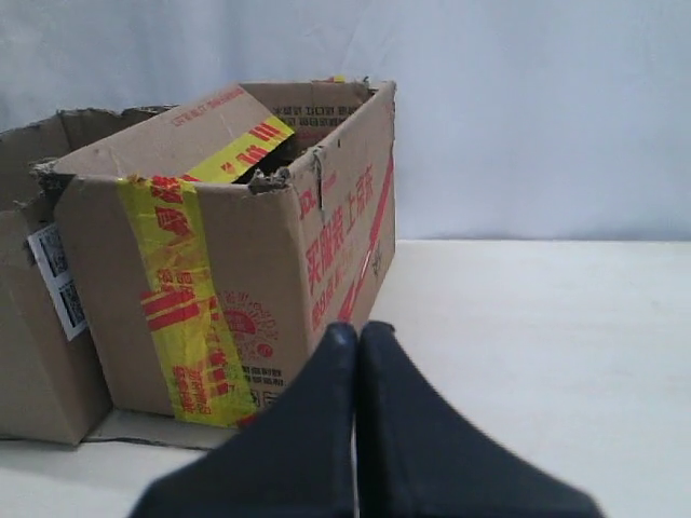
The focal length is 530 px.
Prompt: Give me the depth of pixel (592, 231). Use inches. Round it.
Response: around 26 inches

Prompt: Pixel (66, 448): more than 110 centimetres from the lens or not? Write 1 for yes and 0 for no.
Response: 0

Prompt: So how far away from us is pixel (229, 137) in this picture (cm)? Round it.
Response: around 51 centimetres

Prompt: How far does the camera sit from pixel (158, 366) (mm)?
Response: around 406 millimetres

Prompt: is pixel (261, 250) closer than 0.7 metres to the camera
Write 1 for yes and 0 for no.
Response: 1

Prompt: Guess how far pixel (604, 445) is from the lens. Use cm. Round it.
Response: around 38 centimetres

